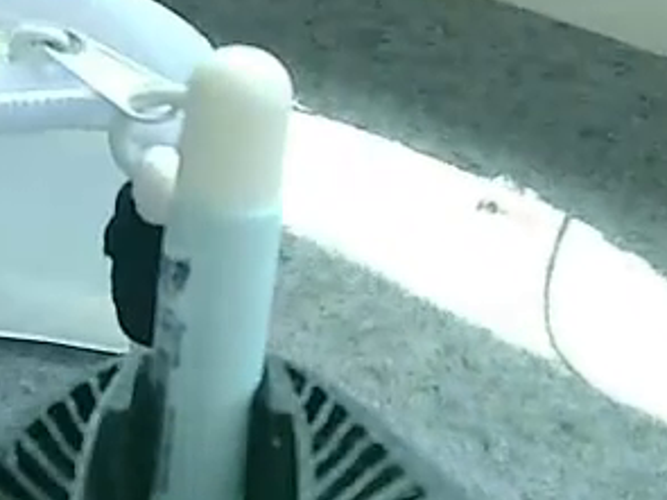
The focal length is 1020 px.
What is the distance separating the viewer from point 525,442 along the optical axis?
13.36 inches

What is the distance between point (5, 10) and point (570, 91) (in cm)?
33.6

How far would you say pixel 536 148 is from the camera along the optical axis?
434 millimetres

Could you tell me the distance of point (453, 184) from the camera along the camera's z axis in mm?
416

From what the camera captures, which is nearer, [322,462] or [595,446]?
[322,462]

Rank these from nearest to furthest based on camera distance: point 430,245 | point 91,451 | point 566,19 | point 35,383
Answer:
point 91,451 < point 35,383 < point 430,245 < point 566,19

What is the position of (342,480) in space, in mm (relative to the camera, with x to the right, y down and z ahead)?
(1, 23, 103)

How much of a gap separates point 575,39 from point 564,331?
17.6cm

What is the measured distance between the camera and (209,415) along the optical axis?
0.383ft

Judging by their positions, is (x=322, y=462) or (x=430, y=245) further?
(x=430, y=245)

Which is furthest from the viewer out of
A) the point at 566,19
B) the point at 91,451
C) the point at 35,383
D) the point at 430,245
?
the point at 566,19

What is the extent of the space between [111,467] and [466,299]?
0.276m

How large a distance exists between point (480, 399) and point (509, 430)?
1.4 cm

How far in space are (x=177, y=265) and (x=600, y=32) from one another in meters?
0.419

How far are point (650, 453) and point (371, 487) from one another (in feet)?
0.854

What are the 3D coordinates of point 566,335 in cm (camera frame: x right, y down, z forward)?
(8.1, 3.0, 36.9)

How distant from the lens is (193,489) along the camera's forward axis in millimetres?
119

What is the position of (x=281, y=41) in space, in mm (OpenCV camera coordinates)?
(-24, -98, 472)

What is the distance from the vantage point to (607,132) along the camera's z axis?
0.444 m

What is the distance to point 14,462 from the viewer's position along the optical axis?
10.2 centimetres

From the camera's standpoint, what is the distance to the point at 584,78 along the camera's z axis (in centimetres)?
46.8

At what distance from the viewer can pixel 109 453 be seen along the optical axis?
110mm
